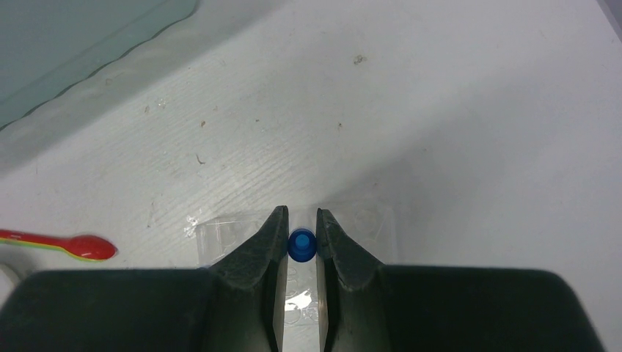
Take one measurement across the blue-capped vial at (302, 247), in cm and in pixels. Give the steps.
Actual size: about 1.3 cm
Endpoints: (302, 228), (302, 262)
Size in pixels = 262 - 228 = 34 px
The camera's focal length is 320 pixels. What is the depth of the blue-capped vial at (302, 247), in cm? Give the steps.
Depth = focal length * actual size / size in pixels = 320 * 1.3 / 34 = 12.2 cm
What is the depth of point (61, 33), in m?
0.189
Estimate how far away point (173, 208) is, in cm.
24.7
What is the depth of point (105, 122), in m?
0.248
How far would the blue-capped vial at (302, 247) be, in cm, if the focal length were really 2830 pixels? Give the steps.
Depth = focal length * actual size / size in pixels = 2830 * 1.3 / 34 = 108.2 cm
